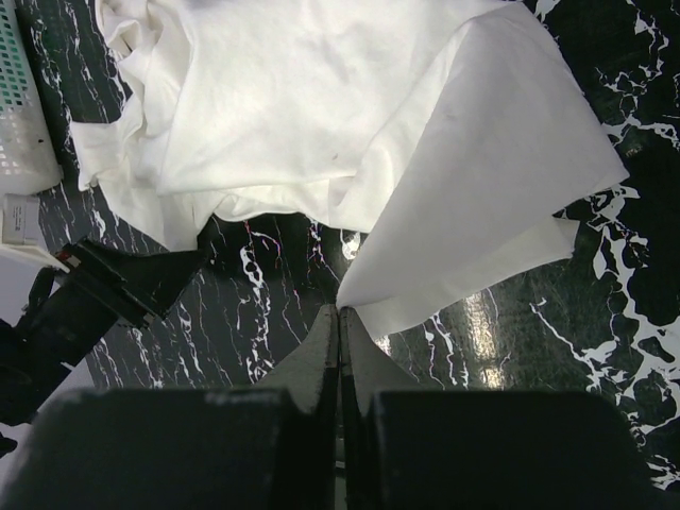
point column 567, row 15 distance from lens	21.5 cm.
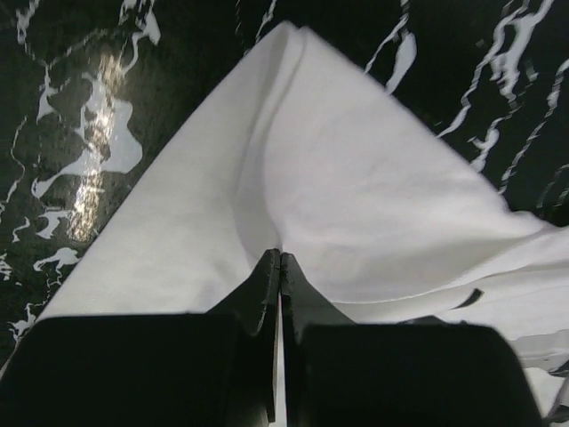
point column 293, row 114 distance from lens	15.1 cm.
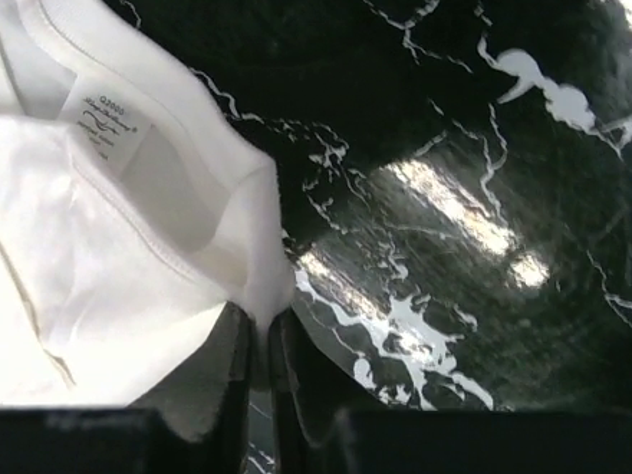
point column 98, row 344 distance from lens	26.6 cm.
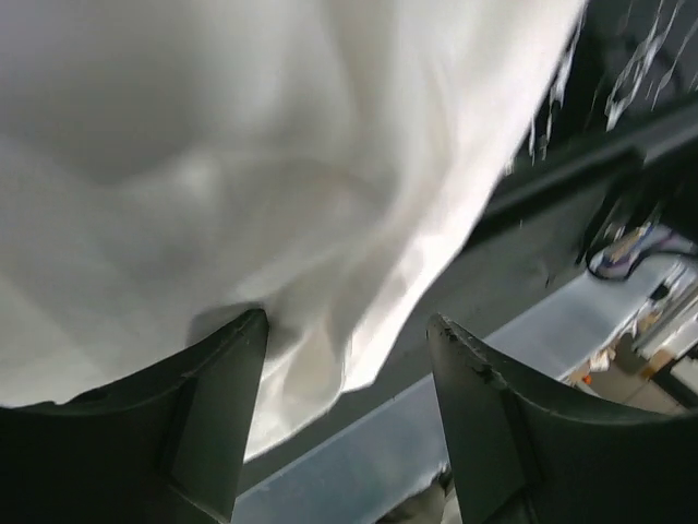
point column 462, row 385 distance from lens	10.5 cm.
